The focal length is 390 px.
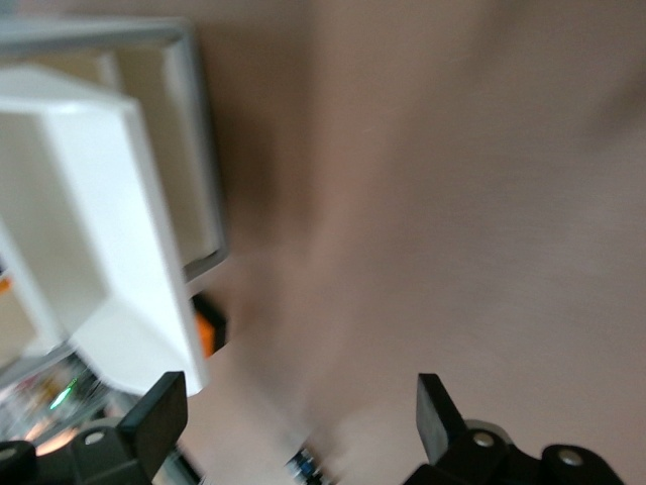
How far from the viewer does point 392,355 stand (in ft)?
1.307

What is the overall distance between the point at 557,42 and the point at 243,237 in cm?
37.9

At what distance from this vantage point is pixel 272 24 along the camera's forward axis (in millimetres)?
324

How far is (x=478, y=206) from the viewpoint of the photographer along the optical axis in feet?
0.891

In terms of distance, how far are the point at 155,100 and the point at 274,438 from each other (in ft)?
1.923

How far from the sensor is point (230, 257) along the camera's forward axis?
0.534 m

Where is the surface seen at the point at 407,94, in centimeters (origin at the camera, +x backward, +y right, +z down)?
(-27.2, 5.7, -10.6)

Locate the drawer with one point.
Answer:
(112, 232)

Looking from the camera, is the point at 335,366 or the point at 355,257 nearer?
the point at 355,257

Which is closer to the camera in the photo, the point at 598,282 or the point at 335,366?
the point at 598,282

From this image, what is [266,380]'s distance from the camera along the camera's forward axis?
0.621 metres

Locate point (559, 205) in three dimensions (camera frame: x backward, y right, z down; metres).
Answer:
(-0.237, 0.143, -0.025)

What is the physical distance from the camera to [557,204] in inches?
9.36

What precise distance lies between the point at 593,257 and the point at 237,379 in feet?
2.007

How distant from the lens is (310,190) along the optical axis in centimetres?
37.7

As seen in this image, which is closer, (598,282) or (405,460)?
(598,282)

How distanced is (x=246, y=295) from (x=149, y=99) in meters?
0.274

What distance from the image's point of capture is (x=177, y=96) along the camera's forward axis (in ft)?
1.351
